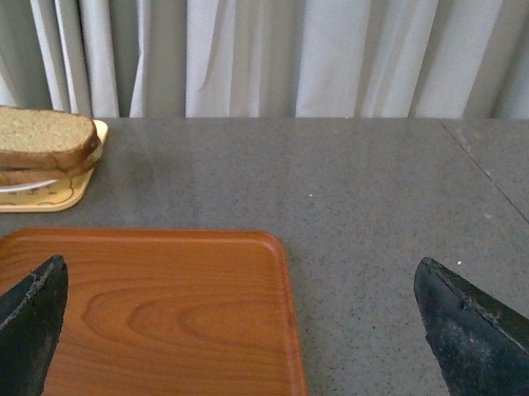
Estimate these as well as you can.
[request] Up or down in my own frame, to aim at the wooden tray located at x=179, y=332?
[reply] down
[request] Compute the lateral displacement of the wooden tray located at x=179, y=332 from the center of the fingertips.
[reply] left: 0.032 m
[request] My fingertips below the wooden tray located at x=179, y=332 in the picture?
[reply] no
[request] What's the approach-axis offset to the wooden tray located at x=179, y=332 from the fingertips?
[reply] roughly 0.169 m
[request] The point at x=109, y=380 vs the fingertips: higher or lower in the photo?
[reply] lower
